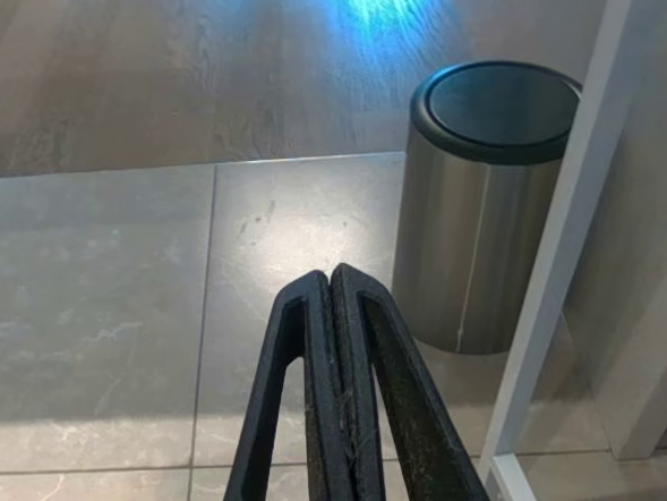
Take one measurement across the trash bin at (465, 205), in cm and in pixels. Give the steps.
Real size ≈ 35.4 cm
Opposite edges: (427, 342), (506, 62)
Apparent size = √((506 - 427)² + (342 - 62)²) = 291 px
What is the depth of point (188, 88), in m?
1.40
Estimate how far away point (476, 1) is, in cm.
155.3
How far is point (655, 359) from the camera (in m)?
0.72
